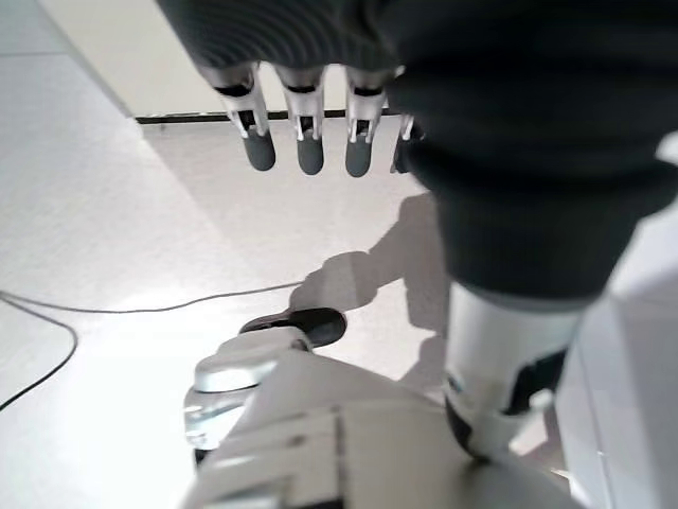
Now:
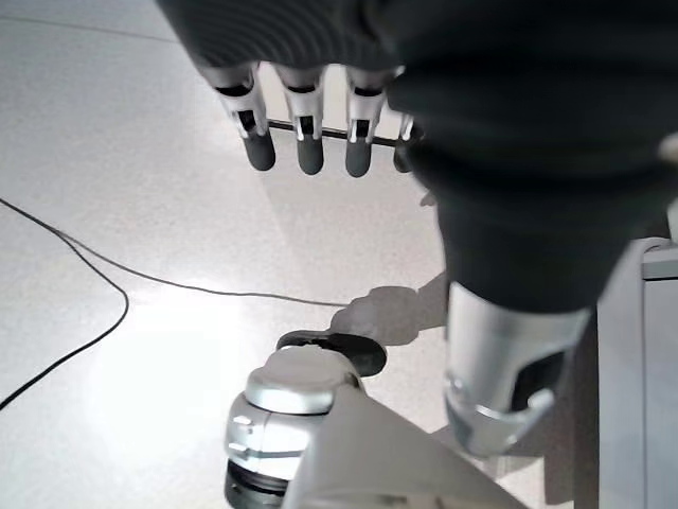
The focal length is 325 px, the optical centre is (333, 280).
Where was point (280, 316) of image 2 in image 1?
[233, 311]
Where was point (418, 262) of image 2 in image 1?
[358, 225]
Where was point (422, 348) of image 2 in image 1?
[380, 304]
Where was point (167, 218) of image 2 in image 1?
[88, 241]
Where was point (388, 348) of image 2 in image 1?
[347, 312]
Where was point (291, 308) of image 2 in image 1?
[244, 300]
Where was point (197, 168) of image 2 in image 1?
[106, 181]
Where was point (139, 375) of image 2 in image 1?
[102, 407]
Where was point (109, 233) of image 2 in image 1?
[29, 272]
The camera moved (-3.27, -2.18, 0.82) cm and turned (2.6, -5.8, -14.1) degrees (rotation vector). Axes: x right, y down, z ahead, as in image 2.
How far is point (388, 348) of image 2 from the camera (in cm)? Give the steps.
In image 1: (347, 312)
Lens distortion: small
Corrected for the turn = (347, 312) rotated by (-2.6, 5.8, 14.1) degrees = (370, 334)
Parallax in x = 370 − 388 = -18 px
Pixels from centre = 370 − 333 = 37 px
Depth = (focal length × move right − pixels from centre × move ahead) ÷ parallax = (325 × (-3.27) − 37 × 0.82) ÷ (-18) = (-1062.75 − 30.34) ÷ (-18) = -1093.09 ÷ (-18) = 60.7 cm
